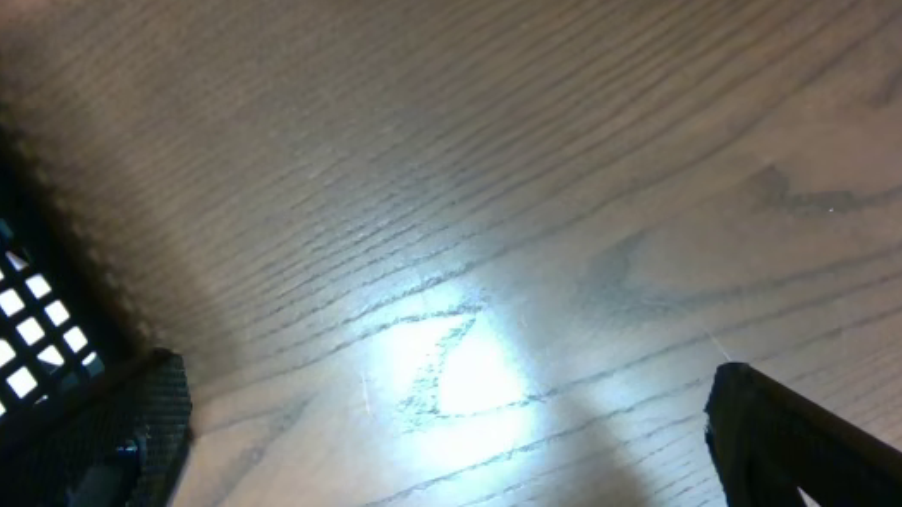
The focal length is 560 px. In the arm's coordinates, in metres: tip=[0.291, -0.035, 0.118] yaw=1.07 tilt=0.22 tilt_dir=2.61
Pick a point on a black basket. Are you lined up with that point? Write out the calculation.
Black basket: pixel (14, 342)
Going straight down, the gripper lands at: (442, 213)
Error right in the image ~ -0.142 m
Error up in the image ~ -0.033 m
Image right, in the arm's axes = (cos(yaw), sin(yaw)) = (cos(1.07), sin(1.07)) = (0.480, 0.877)
Image up, in the arm's axes = (-sin(yaw), cos(yaw)) = (-0.877, 0.480)
Move = error right * image right + error up * image up = -0.142 * (0.480, 0.877) + (-0.033) * (-0.877, 0.480) = (-0.039, -0.140) m
New position = tip + move = (0.291, -0.035) + (-0.039, -0.140) = (0.252, -0.175) m
Length of the move = sqrt((-0.039)**2 + (-0.140)**2) = 0.145 m
Lined up (within 0.02 m)? 0.145 >= 0.02, so no
